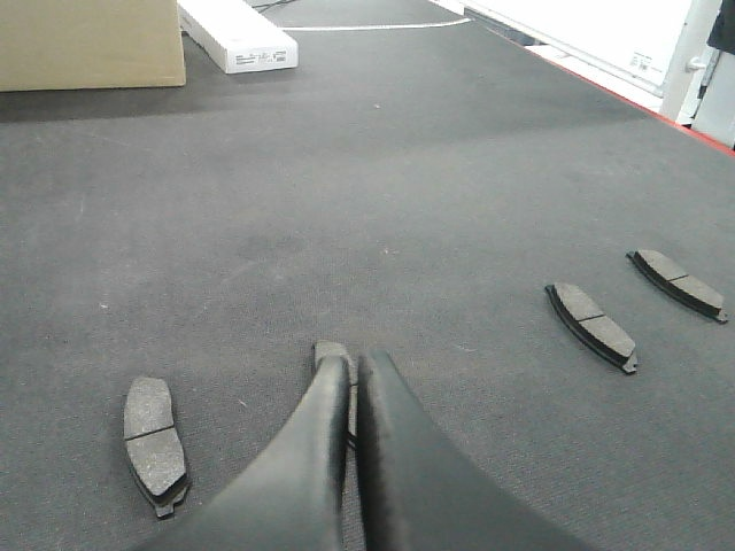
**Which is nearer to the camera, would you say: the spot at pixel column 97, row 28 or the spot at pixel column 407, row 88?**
The spot at pixel column 97, row 28

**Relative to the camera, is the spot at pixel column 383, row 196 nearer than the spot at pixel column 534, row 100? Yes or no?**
Yes

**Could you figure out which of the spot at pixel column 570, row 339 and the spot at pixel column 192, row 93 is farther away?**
The spot at pixel column 192, row 93

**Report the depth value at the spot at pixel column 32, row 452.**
15.0 inches

